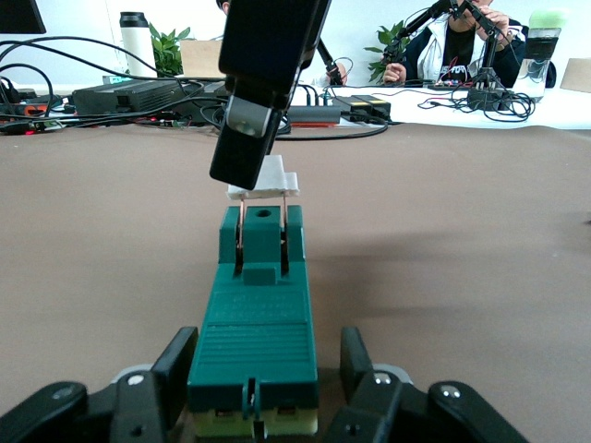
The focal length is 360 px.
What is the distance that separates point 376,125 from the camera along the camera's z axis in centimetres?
62.8

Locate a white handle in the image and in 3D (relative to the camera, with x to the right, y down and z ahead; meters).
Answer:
(268, 183), at (-0.017, -0.024, 0.200)

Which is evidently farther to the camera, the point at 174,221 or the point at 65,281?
the point at 174,221

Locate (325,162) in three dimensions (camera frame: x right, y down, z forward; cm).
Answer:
(3.3, -7.5, 43.2)

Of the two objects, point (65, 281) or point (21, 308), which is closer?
point (21, 308)

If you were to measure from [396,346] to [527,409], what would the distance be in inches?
2.16

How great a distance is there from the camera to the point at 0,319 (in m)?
0.186

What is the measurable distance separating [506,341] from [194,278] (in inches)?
6.80

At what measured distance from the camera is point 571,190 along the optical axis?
1.134ft

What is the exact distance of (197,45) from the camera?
1.038m

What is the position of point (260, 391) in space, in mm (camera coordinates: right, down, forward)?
(-12, 54, 116)

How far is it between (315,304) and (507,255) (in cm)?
14.2

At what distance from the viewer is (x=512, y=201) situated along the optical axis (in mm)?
324

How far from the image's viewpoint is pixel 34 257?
24.2cm

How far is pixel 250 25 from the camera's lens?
0.129 m

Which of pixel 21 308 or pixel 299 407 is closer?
pixel 299 407

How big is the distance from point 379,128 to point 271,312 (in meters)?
0.516

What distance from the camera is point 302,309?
14.5 cm
